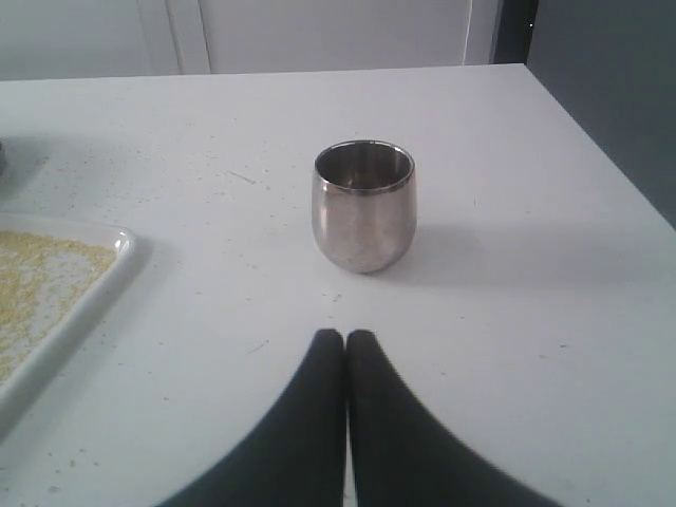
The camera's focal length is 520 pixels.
Input: If the frame stays fixed, which way must the picture move to put the white tray located at (43, 361) in the centre, right or left?
Output: right
Input: With pixel columns counted from the left edge, is the white tray located at (43, 361)'s column minus the centre column negative or positive?
Output: negative
